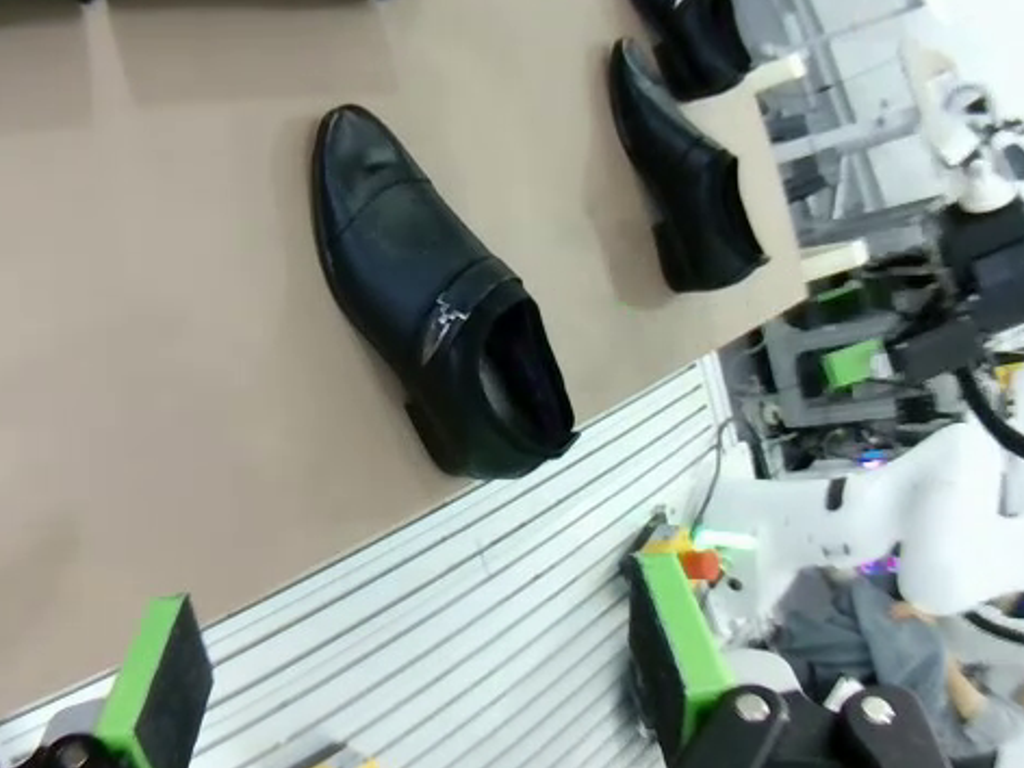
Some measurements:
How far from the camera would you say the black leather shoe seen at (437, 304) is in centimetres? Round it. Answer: 49 centimeters
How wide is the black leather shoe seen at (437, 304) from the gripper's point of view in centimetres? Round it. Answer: 10 centimeters
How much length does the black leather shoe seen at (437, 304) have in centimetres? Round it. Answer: 27 centimeters
